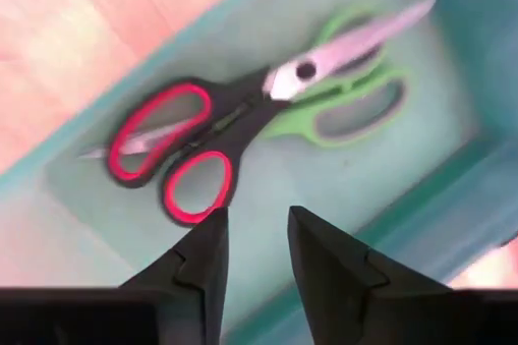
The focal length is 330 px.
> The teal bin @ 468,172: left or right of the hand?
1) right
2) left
1
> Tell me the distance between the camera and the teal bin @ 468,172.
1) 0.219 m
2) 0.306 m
1
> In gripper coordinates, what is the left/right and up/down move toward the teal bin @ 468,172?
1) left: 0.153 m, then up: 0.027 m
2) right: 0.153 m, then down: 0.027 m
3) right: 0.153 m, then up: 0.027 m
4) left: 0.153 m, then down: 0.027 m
2
